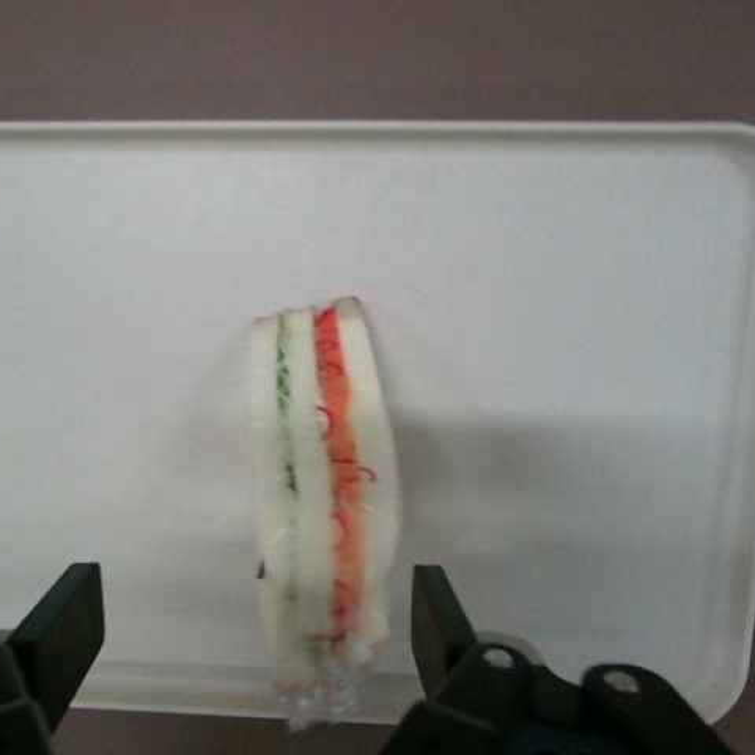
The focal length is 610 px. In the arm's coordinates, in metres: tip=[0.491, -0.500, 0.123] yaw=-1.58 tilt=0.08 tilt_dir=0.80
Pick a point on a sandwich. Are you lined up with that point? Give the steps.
Sandwich: pixel (324, 505)
Going straight down, the gripper lands at: (276, 531)
Error right in the image ~ 0.016 m
Error up in the image ~ 0.007 m
Image right, in the arm's axes = (cos(yaw), sin(yaw)) = (cos(-1.58), sin(-1.58)) = (-0.009, -1.000)
Image up, in the arm's axes = (-sin(yaw), cos(yaw)) = (1.000, -0.009)
Move = error right * image right + error up * image up = 0.016 * (-0.009, -1.000) + 0.007 * (1.000, -0.009) = (0.007, -0.016) m
New position = tip + move = (0.491, -0.500) + (0.007, -0.016) = (0.498, -0.516) m
Distance to move = sqrt(0.007**2 + (-0.016)**2) = 0.017 m
Lined up (within 0.02 m)? 0.017 < 0.02, so yes
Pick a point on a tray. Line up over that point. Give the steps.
Tray: pixel (36, 315)
Going straight down, the gripper lands at: (276, 531)
Error right in the image ~ -0.114 m
Error up in the image ~ 0.073 m
Image right, in the arm's axes = (cos(yaw), sin(yaw)) = (cos(-1.58), sin(-1.58)) = (-0.009, -1.000)
Image up, in the arm's axes = (-sin(yaw), cos(yaw)) = (1.000, -0.009)
Move = error right * image right + error up * image up = -0.114 * (-0.009, -1.000) + 0.073 * (1.000, -0.009) = (0.074, 0.113) m
New position = tip + move = (0.491, -0.500) + (0.074, 0.113) = (0.565, -0.387) m
Distance to move = sqrt(0.074**2 + 0.113**2) = 0.135 m
Lined up to begin with (within 0.02 m)? 0.135 >= 0.02, so no
